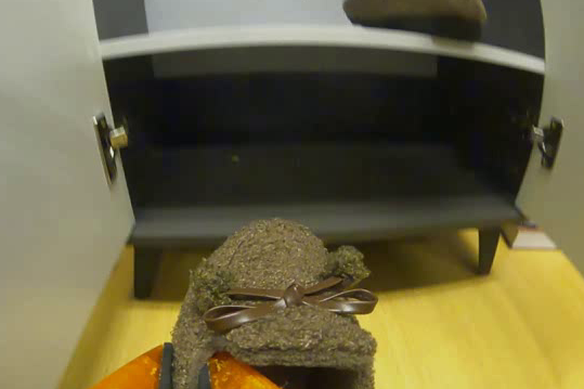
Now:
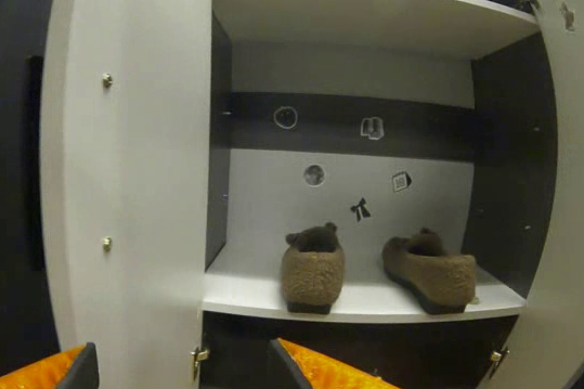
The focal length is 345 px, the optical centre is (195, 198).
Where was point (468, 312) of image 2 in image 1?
[481, 53]
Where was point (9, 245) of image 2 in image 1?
out of view
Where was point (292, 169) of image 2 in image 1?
out of view
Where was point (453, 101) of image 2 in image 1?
out of view
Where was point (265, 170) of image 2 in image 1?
out of view
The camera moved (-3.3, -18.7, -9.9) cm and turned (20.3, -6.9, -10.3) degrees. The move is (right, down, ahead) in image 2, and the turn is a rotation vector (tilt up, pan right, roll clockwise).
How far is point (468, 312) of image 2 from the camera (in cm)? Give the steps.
Match in image 1: (481, 53)
Lens distortion: too large to triangulate
Depth ≈ 30.4 cm
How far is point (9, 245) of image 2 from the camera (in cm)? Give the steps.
Match in image 1: out of view, so can't triangulate
Depth ≈ 73.5 cm
